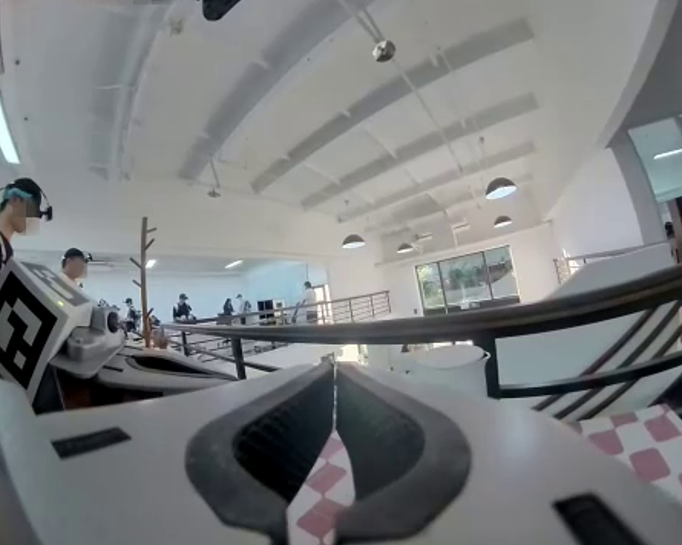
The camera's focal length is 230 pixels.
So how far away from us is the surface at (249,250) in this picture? Around 4.68 meters.
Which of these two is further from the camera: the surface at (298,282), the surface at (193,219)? It's the surface at (298,282).
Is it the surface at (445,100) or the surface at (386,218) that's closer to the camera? The surface at (445,100), by the look of it.
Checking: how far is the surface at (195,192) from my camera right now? The surface at (195,192) sits about 3.87 meters away.
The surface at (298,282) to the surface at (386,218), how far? Just about 3.15 meters.
